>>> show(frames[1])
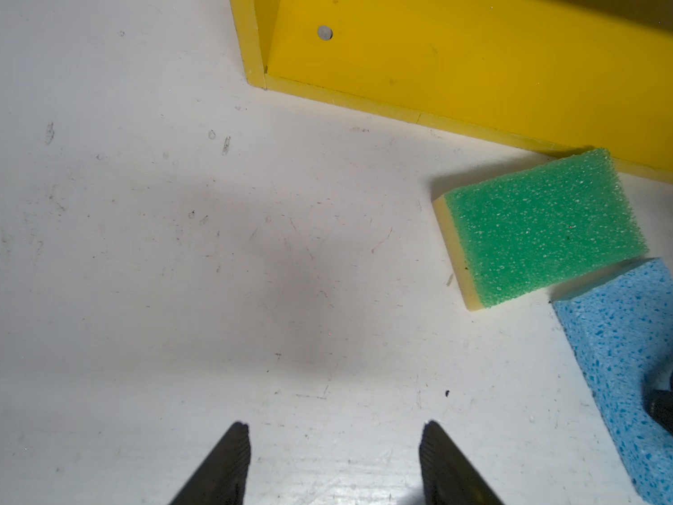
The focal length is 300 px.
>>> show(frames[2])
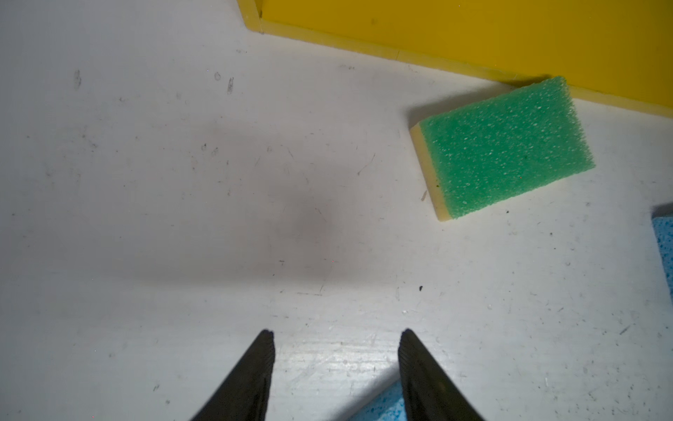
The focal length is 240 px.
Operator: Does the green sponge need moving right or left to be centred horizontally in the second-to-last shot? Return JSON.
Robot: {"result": "left"}
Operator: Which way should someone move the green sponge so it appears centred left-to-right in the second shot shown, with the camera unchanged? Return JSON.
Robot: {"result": "left"}
